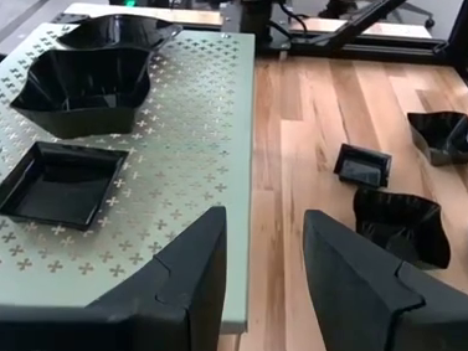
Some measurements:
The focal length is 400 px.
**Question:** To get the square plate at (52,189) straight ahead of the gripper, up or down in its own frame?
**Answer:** down

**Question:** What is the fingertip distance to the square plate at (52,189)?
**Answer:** about 18.0 centimeters

